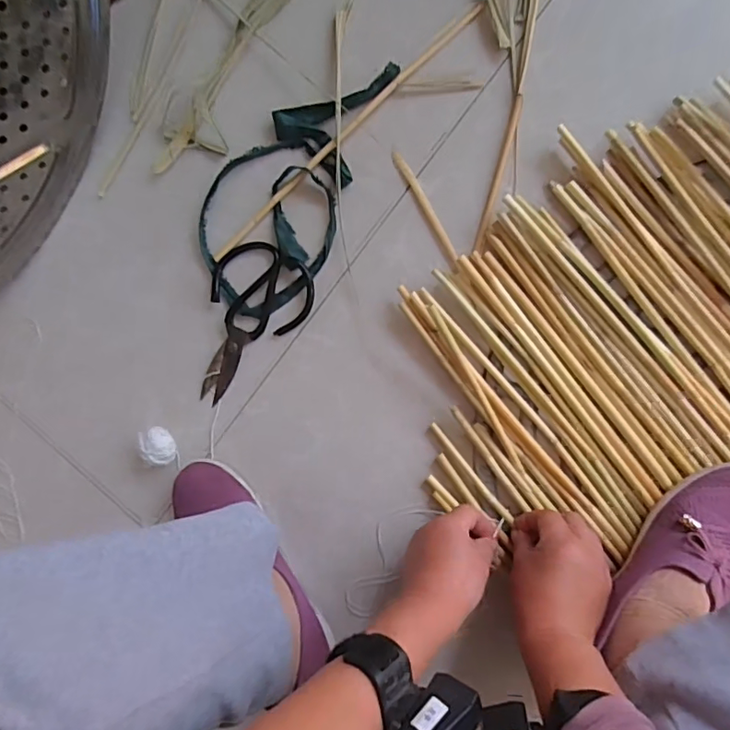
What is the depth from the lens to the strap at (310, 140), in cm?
54.5
